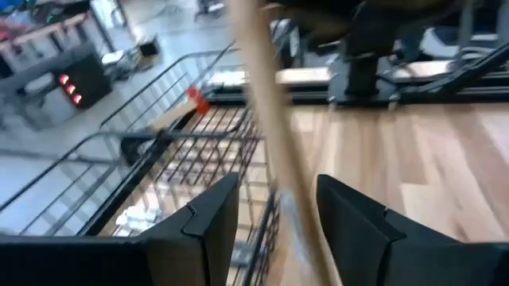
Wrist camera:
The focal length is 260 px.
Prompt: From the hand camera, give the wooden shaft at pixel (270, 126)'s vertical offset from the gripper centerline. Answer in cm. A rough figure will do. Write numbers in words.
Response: Three centimetres up.

